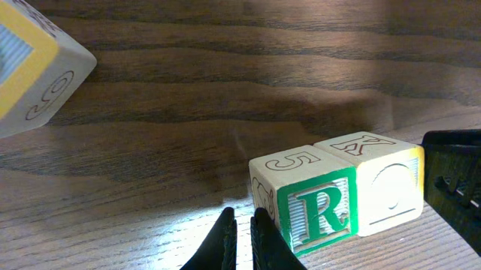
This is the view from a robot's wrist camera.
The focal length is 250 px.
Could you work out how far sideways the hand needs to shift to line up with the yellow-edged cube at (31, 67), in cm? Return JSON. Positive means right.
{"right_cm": -4.5}
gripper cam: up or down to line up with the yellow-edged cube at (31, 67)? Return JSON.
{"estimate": "up"}
